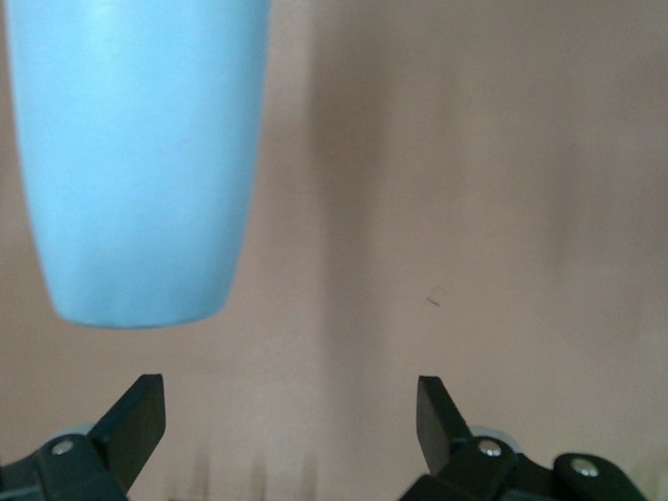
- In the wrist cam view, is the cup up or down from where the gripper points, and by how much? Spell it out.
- up ninety-eight millimetres
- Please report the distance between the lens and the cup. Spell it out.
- one hundred seventy-five millimetres
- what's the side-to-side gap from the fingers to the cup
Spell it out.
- left sixty-three millimetres
